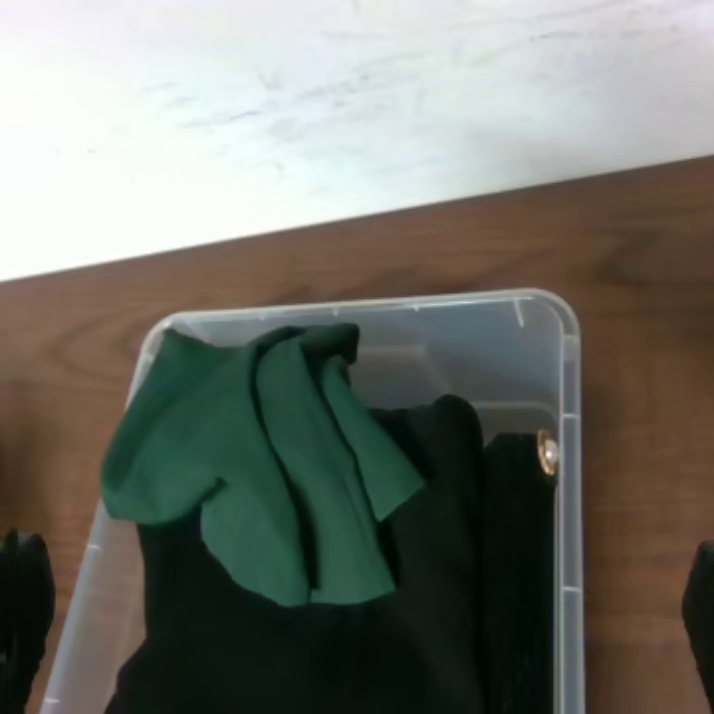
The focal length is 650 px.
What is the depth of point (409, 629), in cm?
30.1
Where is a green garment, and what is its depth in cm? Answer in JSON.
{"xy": [250, 439], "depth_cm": 33.0}
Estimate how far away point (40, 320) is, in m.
0.676
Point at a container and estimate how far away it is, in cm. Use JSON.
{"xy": [480, 346], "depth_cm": 39.5}
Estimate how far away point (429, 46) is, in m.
0.423
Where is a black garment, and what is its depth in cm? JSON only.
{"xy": [516, 544], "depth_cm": 31.3}
